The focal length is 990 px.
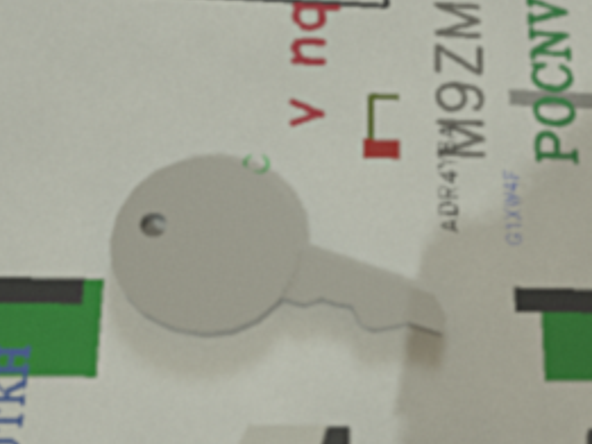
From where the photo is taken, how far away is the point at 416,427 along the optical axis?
0.476 ft

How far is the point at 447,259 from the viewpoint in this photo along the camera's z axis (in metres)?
0.15

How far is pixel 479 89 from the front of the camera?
0.17 m

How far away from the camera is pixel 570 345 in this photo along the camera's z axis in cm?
15.0

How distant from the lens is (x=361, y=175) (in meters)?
0.16

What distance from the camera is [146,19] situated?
0.564 ft

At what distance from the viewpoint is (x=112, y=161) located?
16.2cm

